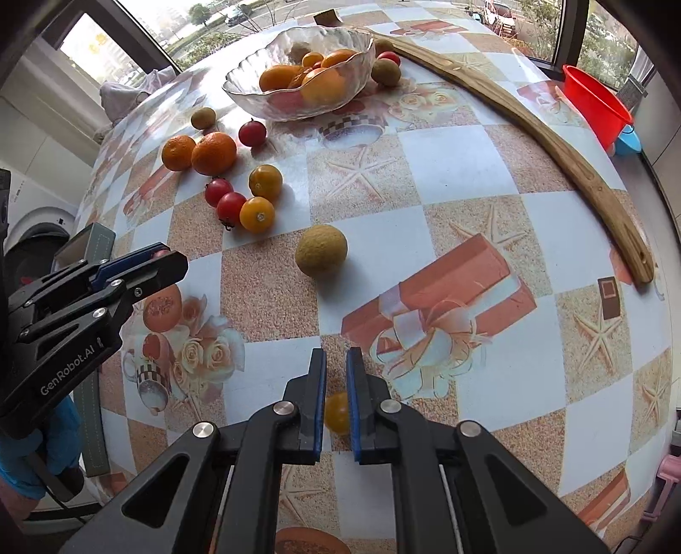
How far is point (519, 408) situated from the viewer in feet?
0.324

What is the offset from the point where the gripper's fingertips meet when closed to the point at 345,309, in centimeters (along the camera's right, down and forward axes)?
(0.5, -2.7, 0.6)

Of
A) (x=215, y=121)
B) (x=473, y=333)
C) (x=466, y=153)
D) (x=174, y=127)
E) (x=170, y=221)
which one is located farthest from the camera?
(x=174, y=127)

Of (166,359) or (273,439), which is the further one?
(166,359)

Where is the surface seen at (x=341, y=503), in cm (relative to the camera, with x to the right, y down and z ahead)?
(0.4, 11.7, 11.0)

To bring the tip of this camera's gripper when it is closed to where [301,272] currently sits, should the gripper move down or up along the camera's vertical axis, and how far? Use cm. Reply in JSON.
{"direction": "up", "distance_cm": 4.7}

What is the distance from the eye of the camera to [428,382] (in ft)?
0.381

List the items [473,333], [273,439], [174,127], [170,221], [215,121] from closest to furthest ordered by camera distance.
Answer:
[273,439]
[473,333]
[170,221]
[215,121]
[174,127]

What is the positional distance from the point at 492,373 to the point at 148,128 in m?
0.521

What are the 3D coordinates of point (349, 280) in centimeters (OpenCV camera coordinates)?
(0.8, -0.6, 13.8)

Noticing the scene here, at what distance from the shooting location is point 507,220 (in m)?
0.122

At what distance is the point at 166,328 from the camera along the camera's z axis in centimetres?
16.7

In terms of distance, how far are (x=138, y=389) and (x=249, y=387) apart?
0.400 ft

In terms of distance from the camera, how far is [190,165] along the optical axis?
0.202 m

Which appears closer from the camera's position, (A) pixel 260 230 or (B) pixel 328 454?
(B) pixel 328 454

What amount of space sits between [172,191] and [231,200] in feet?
0.367

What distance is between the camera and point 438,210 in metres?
0.134

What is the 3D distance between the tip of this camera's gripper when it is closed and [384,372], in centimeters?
2.5

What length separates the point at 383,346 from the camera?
12.6cm

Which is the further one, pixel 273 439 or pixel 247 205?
pixel 247 205

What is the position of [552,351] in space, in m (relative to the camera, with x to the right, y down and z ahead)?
(0.115, 0.032, 0.100)

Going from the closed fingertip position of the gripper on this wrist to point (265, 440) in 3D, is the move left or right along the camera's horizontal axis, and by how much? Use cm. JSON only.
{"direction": "left", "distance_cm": 1.9}

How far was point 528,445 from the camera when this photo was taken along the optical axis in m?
0.091

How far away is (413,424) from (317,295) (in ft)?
0.295

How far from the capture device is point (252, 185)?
15.3 cm

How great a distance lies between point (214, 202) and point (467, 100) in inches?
8.31
